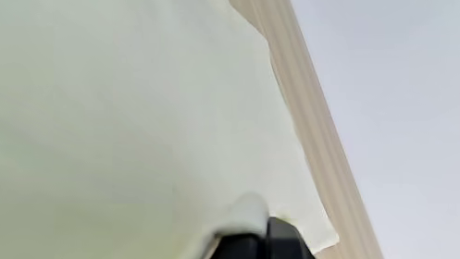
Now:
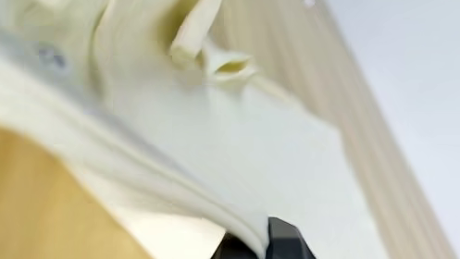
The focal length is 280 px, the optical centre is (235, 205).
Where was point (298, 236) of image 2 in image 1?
on the gripper
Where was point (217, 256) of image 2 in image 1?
on the gripper
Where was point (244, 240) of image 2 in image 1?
moved
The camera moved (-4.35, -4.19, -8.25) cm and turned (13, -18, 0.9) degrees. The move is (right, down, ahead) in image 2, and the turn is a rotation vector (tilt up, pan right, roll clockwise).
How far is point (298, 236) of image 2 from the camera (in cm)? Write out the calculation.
In image 1: it moves with the camera, so can't triangulate
Depth by eye ≈ 7.2 cm
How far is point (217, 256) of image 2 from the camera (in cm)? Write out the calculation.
In image 1: it moves with the camera, so can't triangulate
Depth by eye ≈ 6.7 cm
